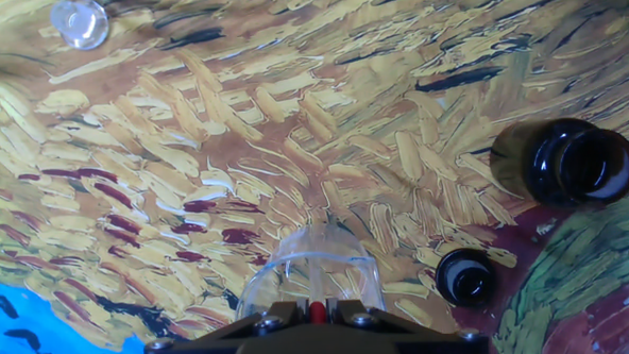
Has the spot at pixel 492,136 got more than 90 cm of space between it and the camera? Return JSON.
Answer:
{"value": false}
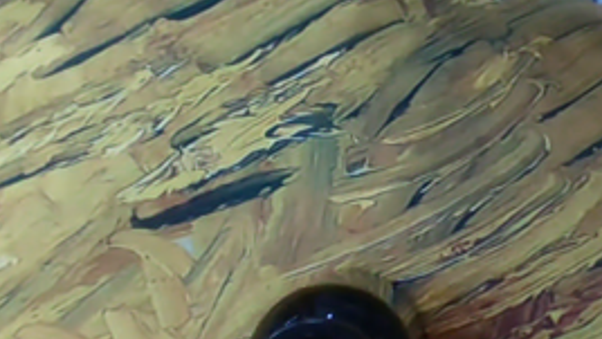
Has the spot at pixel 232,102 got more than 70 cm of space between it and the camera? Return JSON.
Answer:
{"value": false}
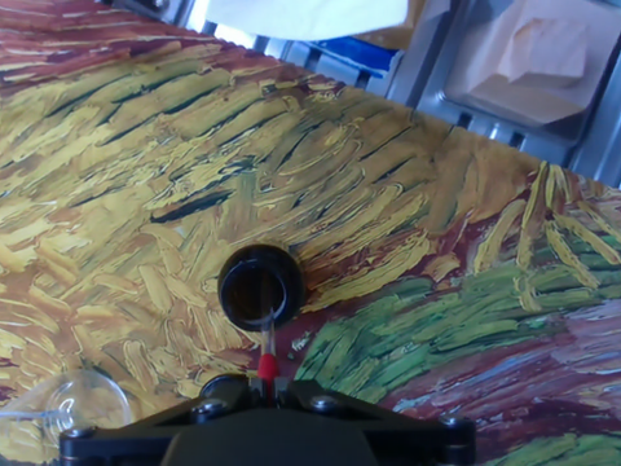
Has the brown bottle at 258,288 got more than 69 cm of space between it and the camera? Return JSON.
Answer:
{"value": false}
